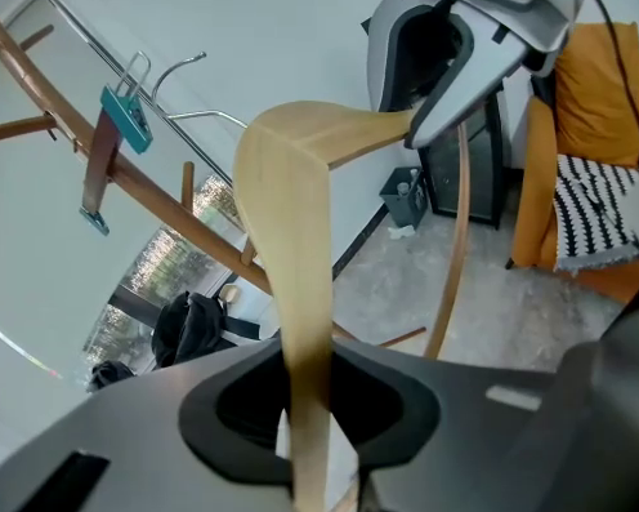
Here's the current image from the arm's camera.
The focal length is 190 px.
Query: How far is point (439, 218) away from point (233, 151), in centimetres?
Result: Approx. 113.6cm.
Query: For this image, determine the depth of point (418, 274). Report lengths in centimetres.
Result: Approx. 97.1cm.
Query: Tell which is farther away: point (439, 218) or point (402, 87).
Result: Point (439, 218).
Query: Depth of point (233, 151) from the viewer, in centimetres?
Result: Approx. 66.8cm.
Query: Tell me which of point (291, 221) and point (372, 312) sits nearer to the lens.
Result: Point (291, 221).
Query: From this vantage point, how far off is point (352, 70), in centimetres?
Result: Approx. 80.2cm.
